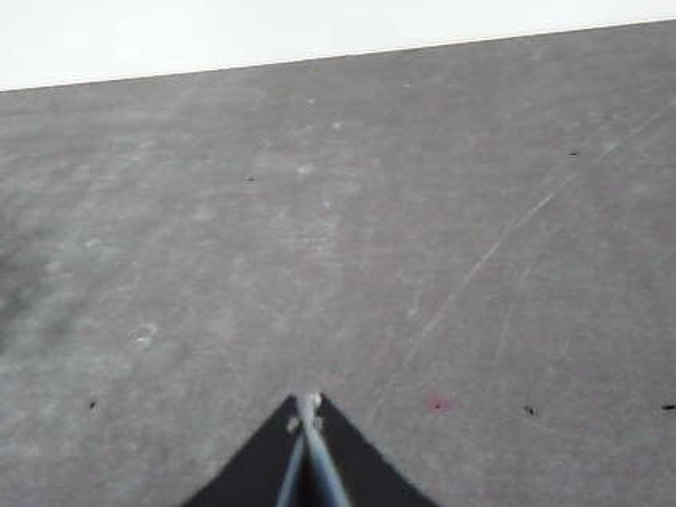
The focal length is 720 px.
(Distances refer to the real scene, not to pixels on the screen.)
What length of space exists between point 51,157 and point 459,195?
35.8 cm

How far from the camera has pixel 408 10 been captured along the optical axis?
734 millimetres

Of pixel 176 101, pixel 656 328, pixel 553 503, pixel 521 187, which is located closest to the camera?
pixel 553 503

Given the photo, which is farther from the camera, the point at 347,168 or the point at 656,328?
the point at 347,168

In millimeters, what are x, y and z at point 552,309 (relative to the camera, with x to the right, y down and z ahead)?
(102, 27, 349)

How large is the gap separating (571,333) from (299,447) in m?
0.250

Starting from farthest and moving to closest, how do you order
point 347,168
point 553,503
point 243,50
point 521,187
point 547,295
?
point 243,50
point 347,168
point 521,187
point 547,295
point 553,503

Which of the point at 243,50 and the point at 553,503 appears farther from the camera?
the point at 243,50

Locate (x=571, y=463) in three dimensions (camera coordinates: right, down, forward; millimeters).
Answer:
(86, 78, 270)

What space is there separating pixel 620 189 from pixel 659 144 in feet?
0.224

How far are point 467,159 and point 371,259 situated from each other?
138 millimetres

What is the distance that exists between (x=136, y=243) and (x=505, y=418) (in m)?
0.269

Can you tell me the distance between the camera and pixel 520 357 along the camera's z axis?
0.322 meters

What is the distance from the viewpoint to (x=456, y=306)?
36.1 centimetres

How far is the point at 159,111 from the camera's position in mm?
681

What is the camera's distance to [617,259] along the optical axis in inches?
14.78

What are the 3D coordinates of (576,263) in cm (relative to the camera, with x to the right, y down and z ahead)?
(12.3, 0.5, 37.9)

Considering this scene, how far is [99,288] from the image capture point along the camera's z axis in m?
0.419

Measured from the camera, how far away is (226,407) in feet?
1.045

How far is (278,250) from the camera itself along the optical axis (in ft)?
1.416

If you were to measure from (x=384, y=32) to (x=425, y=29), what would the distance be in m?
0.042

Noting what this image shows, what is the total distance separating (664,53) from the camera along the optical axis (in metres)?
0.631

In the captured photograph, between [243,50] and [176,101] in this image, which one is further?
[243,50]
